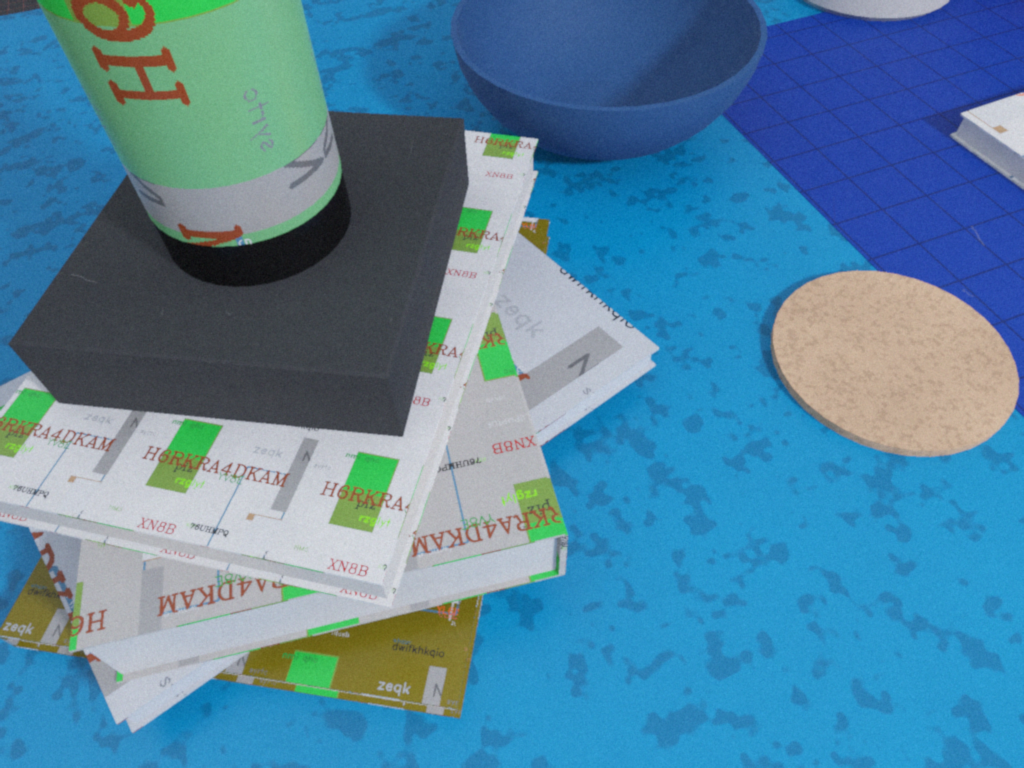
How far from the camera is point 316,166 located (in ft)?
0.644

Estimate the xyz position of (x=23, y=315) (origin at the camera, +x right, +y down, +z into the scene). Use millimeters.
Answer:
(-218, -31, 336)

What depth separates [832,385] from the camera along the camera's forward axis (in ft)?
0.973

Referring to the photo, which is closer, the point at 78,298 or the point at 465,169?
the point at 78,298

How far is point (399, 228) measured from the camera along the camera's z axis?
0.728 feet

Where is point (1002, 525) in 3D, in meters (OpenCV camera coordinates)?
(0.172, 0.049, 0.263)

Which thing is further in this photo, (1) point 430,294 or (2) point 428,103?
(2) point 428,103

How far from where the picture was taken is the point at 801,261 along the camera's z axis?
0.345 m

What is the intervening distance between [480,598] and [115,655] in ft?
0.354

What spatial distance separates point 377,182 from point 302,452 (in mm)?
88

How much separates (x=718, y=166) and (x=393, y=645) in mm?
287

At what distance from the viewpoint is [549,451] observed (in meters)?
0.286

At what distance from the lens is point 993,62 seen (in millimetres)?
440

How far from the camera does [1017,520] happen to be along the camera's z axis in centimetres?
26.4

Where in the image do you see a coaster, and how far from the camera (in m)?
(894, 363), 0.302 m

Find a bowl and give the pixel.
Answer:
(607, 68)

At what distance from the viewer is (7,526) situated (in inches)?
10.74

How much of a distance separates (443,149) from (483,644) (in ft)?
0.527
